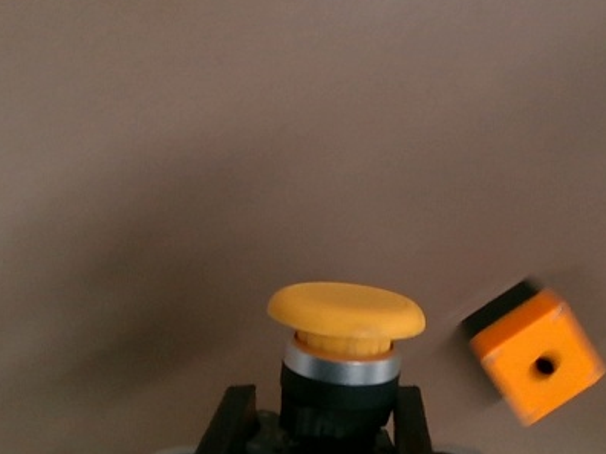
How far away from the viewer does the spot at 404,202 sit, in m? About 0.473 metres from the camera.
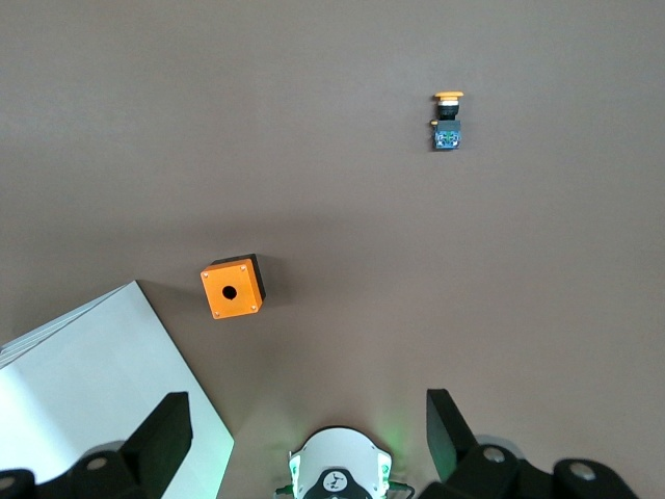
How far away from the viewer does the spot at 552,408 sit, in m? About 0.703 metres from the camera.
